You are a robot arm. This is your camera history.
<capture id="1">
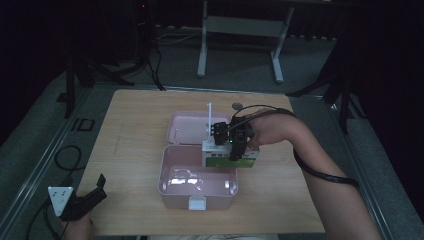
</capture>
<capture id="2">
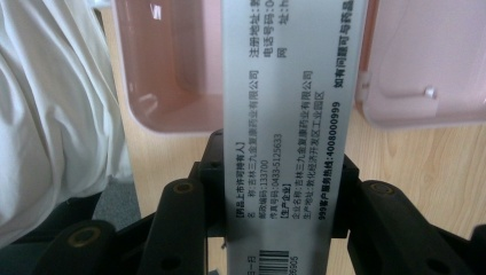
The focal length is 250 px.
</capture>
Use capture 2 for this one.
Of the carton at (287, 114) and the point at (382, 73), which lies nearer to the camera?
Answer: carton at (287, 114)
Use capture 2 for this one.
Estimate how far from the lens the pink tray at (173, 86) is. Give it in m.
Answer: 0.280
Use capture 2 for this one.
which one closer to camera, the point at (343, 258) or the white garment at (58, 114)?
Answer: white garment at (58, 114)
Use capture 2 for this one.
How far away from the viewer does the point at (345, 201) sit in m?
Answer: 0.079
